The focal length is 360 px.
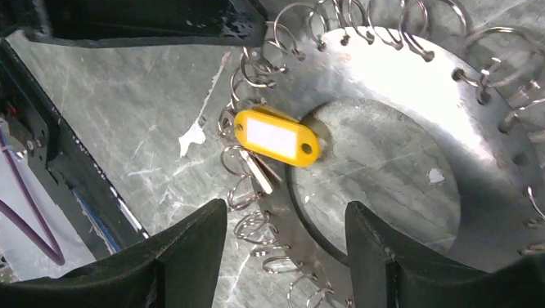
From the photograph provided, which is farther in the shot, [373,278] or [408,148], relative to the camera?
[408,148]

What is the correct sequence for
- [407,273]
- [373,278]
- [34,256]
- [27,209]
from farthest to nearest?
1. [34,256]
2. [27,209]
3. [373,278]
4. [407,273]

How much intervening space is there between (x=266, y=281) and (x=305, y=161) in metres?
0.099

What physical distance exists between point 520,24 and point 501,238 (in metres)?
0.078

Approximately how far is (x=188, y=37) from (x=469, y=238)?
14.0 cm

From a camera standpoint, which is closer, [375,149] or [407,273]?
[407,273]

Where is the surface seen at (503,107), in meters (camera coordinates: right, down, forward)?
(0.081, -0.016, 0.118)

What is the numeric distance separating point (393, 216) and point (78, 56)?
27.4cm

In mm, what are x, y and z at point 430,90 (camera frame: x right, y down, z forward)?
(60, -24, 132)

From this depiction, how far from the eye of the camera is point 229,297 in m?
0.261

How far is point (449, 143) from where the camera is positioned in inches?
5.22

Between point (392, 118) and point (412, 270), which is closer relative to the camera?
point (412, 270)

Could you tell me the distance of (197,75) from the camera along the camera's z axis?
214 millimetres

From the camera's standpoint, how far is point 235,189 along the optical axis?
0.222 m

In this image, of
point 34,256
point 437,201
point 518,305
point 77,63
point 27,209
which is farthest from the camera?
point 34,256

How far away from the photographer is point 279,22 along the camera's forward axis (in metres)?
0.167

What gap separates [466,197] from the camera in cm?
13.4

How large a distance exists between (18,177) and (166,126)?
334mm

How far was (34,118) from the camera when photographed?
1.190 ft

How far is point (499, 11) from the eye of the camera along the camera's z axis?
11.2cm

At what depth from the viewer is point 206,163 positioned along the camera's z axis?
0.760 feet

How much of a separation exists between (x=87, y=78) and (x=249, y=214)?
184 millimetres

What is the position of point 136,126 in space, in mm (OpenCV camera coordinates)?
(-101, -21, 272)
